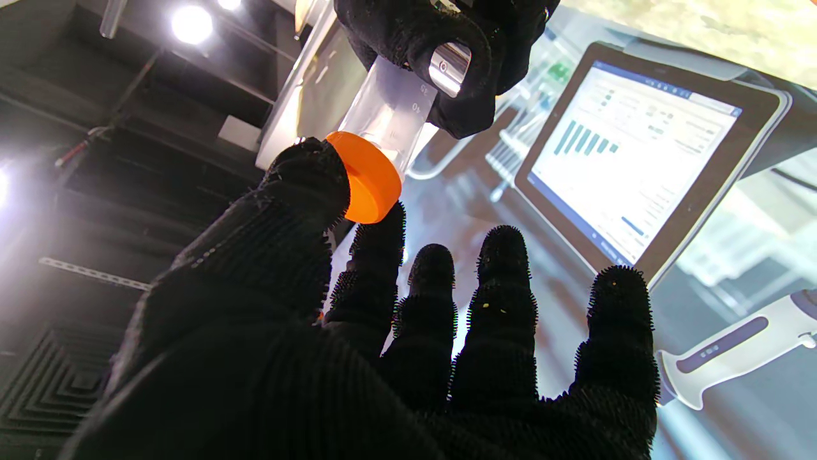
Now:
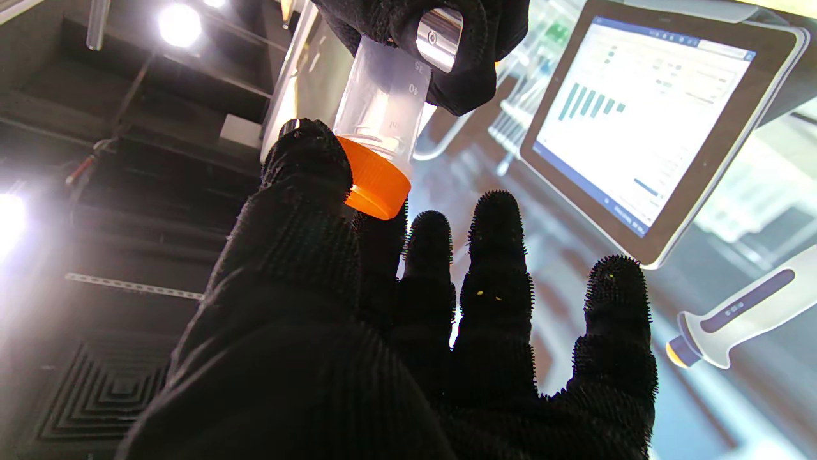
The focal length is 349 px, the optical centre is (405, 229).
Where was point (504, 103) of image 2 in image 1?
[503, 133]
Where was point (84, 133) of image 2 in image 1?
[81, 118]
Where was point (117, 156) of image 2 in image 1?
[111, 144]
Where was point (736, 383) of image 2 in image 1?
[707, 426]
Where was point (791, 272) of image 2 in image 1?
[765, 320]
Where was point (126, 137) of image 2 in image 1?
[123, 126]
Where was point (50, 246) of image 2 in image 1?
[28, 227]
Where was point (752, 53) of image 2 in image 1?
[738, 110]
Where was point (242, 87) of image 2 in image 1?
[247, 91]
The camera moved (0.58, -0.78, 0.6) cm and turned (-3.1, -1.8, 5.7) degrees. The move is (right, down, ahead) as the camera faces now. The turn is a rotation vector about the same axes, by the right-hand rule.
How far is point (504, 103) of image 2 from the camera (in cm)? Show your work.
In image 1: (503, 133)
Lens distortion: small
Corrected for the turn = (503, 133) rotated by (3.1, 1.8, -5.7) degrees = (505, 101)
Parallax in y = 101 - 103 = -2 px, too small to triangulate
Estimated depth ~ 87.5 cm
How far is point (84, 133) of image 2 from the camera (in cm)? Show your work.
In image 1: (81, 118)
Lens distortion: small
Corrected for the turn = (81, 118) rotated by (3.1, 1.8, -5.7) degrees = (86, 132)
Parallax in x = 86 - 84 = 2 px, too small to triangulate
Estimated depth ~ 261.7 cm
